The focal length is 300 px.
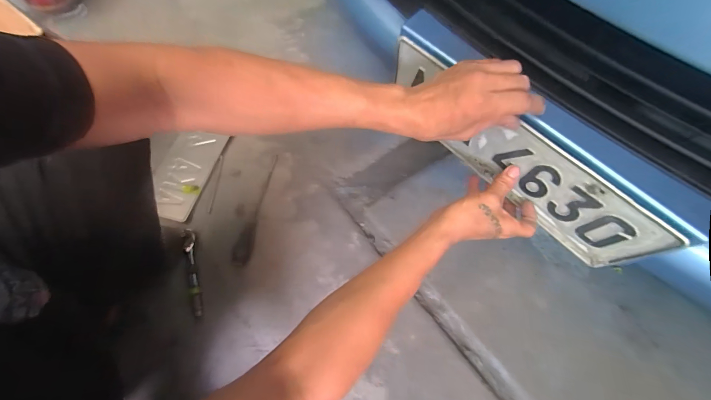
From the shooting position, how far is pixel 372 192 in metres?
0.788

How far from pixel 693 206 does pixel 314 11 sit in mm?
1109

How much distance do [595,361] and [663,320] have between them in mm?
170

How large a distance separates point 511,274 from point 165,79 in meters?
0.703

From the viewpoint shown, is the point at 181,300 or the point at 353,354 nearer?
the point at 353,354

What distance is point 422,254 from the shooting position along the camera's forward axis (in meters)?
0.364

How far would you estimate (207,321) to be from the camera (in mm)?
616

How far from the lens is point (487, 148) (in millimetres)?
419

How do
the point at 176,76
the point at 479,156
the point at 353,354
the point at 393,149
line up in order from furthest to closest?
the point at 393,149, the point at 479,156, the point at 353,354, the point at 176,76

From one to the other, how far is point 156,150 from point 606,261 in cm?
93.8

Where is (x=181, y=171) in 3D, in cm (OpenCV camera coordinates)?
(-42.7, -7.1, 74.3)

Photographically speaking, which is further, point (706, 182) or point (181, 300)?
point (181, 300)

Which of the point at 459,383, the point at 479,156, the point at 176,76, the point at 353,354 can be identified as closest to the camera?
the point at 176,76

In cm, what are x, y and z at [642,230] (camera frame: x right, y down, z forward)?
(30.3, 3.2, 32.0)

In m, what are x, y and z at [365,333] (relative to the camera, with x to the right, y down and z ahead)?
(0.011, 0.142, 0.321)

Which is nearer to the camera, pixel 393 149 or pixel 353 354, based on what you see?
pixel 353 354

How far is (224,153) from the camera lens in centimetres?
77.5

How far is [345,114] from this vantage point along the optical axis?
0.329 meters

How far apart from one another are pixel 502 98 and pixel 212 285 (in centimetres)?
63.3

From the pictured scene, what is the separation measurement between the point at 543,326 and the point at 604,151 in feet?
1.532

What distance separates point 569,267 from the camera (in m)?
0.714

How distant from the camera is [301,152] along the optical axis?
81.3cm

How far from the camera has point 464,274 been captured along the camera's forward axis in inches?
26.36
